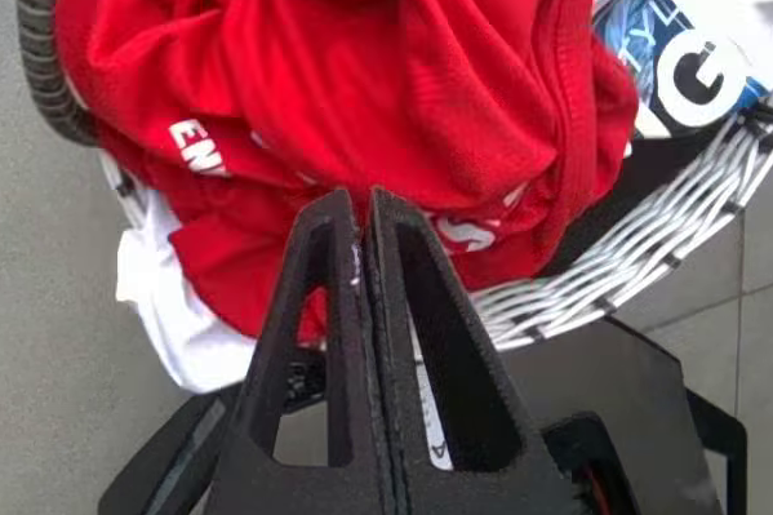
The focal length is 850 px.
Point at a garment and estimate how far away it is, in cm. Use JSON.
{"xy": [325, 10], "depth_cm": 26.0}
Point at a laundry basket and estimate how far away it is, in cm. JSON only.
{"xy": [532, 310], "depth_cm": 43.6}
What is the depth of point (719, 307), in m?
0.919
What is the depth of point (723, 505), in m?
0.727
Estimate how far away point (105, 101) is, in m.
0.271
